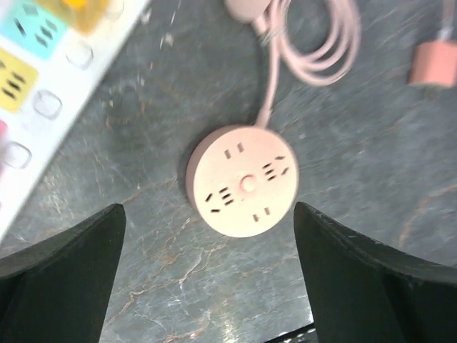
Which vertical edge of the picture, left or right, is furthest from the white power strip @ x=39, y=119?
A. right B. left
A. right
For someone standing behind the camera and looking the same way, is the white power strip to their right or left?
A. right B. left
B. left
